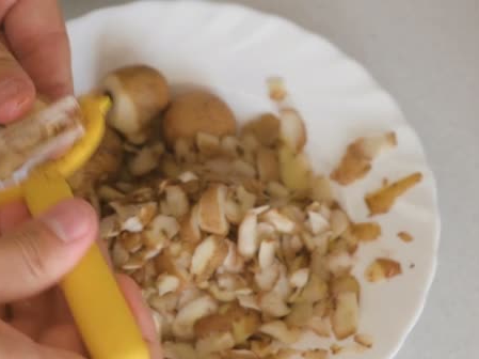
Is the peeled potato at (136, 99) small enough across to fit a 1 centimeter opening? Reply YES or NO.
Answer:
NO
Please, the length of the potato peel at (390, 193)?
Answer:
3.2 centimeters
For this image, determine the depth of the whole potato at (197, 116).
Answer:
58.5 centimeters
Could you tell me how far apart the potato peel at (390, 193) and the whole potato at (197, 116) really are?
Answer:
10.9 centimeters
